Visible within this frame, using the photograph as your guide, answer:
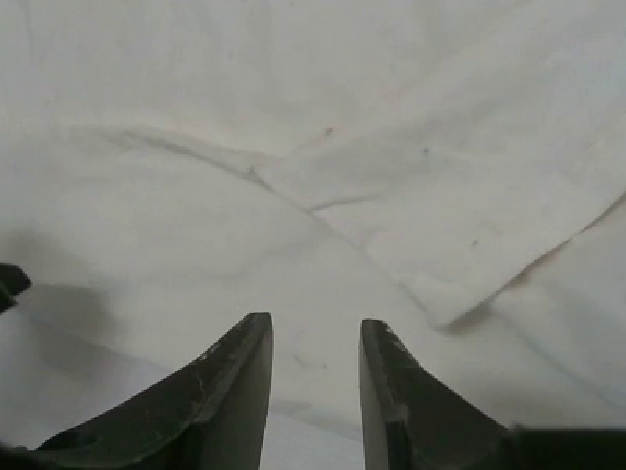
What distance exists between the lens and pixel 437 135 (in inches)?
8.81

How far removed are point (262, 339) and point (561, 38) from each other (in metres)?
0.140

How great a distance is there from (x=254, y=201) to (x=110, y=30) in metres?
0.142

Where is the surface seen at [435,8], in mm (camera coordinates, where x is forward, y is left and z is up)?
(228, -45, 83)

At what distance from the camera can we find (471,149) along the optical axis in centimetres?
21.6

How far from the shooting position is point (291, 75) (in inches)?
10.58

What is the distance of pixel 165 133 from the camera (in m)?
0.318

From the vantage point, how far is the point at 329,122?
0.256m

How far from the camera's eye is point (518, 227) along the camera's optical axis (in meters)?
0.206

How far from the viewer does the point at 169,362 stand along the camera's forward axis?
319mm

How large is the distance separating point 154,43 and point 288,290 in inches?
5.95

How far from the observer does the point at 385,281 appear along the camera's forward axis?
0.790ft

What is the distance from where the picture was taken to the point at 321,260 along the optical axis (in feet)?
0.853

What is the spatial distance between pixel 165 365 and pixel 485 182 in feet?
0.642

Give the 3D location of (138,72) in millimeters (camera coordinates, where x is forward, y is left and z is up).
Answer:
(331, 92, 85)

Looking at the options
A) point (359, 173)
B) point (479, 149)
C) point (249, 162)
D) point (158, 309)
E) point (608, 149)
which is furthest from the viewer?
point (158, 309)

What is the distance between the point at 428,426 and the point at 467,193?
14.6 cm

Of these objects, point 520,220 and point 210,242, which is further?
point 210,242

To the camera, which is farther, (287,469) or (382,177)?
(287,469)

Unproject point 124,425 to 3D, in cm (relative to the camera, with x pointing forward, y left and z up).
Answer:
(8.4, 2.6, -2.6)

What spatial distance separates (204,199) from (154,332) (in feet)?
0.260

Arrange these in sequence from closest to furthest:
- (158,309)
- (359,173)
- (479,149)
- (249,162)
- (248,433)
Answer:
1. (248,433)
2. (479,149)
3. (359,173)
4. (249,162)
5. (158,309)
